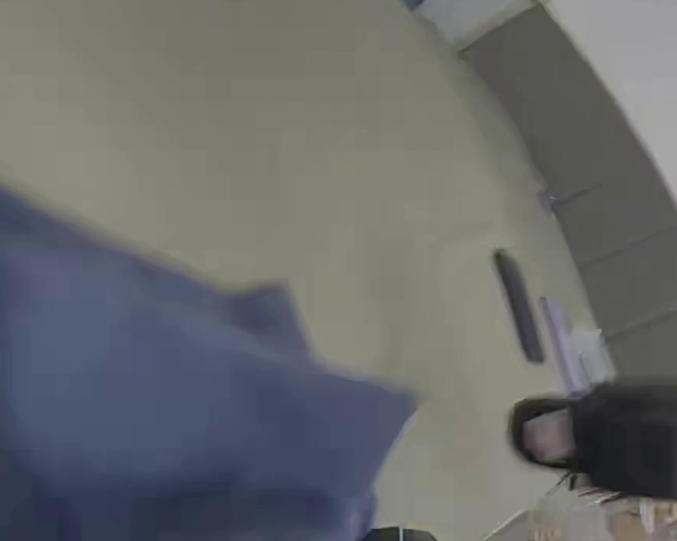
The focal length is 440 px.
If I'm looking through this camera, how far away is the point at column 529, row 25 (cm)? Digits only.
108.8
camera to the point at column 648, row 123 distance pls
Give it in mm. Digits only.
1718
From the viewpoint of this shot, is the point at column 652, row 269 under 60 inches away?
yes
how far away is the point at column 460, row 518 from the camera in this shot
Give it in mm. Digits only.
254
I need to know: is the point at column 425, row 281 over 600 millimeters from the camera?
no
